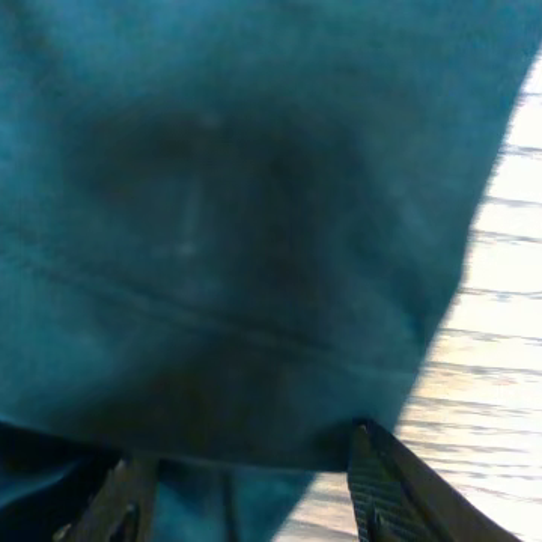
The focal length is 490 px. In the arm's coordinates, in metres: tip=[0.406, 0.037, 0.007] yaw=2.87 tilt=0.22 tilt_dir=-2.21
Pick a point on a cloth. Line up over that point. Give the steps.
Cloth: pixel (127, 200)
Where the gripper would land: (246, 412)
Offset right in the picture: about -0.024 m
Offset up in the picture: about 0.046 m
Picture right, in the arm's axes = (cos(yaw), sin(yaw)) = (cos(2.87), sin(2.87)) = (-0.963, 0.268)
Picture up, in the arm's axes = (-sin(yaw), cos(yaw)) = (-0.268, -0.963)
Move = offset right * picture right + offset up * picture up = -0.024 * (-0.963, 0.268) + 0.046 * (-0.268, -0.963) = (0.011, -0.051) m
Target = tip + move = (0.406, 0.037) + (0.011, -0.051) = (0.417, -0.014) m
Distance to move = sqrt(0.011^2 + (-0.051)^2) = 0.052 m
Lined up before moving (within 0.02 m)? 0.052 >= 0.02, so no
